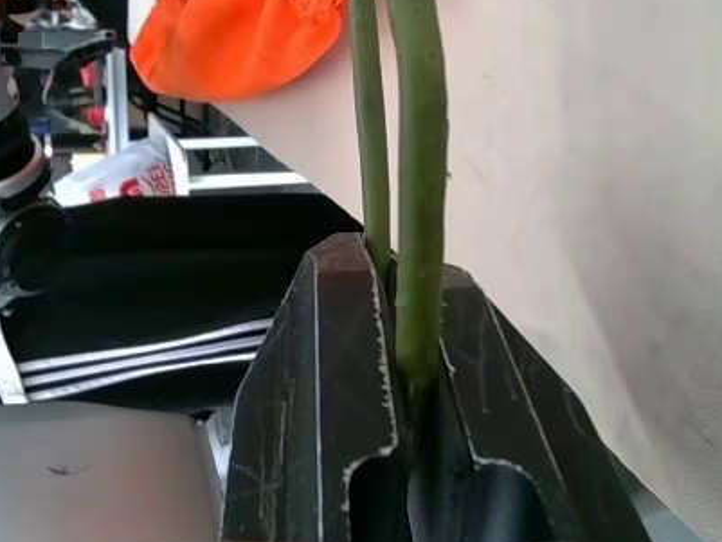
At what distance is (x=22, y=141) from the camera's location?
406mm

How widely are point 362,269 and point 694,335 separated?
58 mm

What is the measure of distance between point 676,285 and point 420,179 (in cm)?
6.2

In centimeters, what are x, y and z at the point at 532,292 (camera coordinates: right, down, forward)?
(3.4, 0.4, 14.3)

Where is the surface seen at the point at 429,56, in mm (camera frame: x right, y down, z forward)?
(6, -19, 61)

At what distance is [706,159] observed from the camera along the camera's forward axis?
0.10m

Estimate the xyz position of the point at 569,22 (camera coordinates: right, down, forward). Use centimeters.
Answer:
(3.6, -4.3, 12.3)

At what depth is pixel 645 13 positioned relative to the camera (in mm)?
108

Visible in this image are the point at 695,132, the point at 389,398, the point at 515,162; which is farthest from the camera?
the point at 515,162

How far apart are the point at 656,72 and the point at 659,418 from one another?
5.3 centimetres

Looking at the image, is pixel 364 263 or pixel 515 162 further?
pixel 515 162

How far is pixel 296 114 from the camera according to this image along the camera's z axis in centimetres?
25.6

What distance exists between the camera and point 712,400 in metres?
0.11

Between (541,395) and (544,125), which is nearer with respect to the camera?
(541,395)

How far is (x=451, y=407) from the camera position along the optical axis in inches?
2.52

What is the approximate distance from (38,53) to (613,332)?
24.3cm

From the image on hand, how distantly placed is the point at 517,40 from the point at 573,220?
0.122 feet

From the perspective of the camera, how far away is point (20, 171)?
0.41m

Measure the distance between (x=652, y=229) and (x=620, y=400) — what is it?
0.098 ft

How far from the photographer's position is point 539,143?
13.6cm

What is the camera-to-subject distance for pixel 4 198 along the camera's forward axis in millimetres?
410

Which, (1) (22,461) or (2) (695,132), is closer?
(2) (695,132)

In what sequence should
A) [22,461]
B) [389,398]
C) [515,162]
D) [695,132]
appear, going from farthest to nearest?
[22,461], [515,162], [695,132], [389,398]
